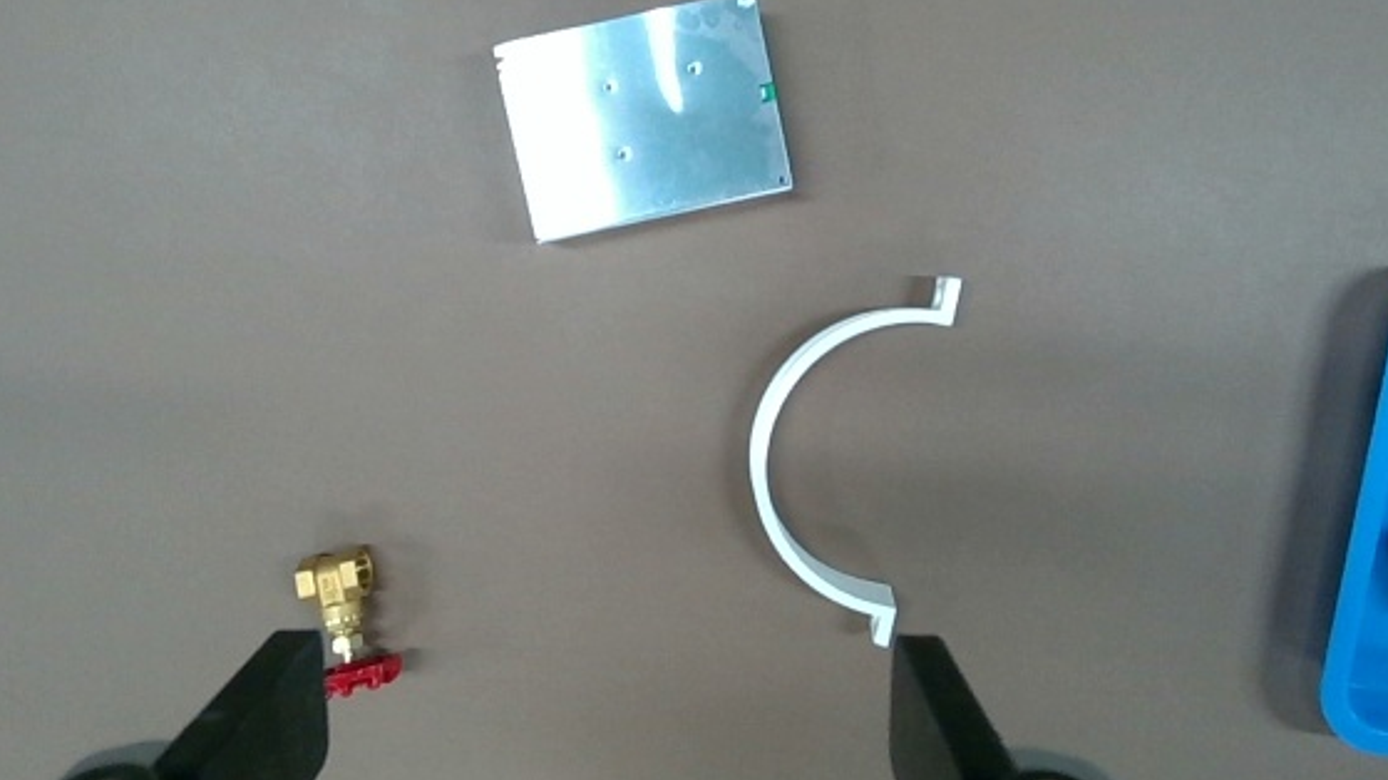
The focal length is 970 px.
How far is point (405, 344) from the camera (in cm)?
52.2
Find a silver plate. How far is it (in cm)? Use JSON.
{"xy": [641, 117], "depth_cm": 47.0}
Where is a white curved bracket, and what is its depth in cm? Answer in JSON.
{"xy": [763, 453], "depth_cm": 50.4}
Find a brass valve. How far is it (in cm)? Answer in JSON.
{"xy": [341, 602], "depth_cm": 51.4}
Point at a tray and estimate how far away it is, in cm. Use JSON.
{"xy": [1386, 540], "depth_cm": 52.7}
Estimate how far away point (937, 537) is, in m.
0.532
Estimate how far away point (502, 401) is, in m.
0.525
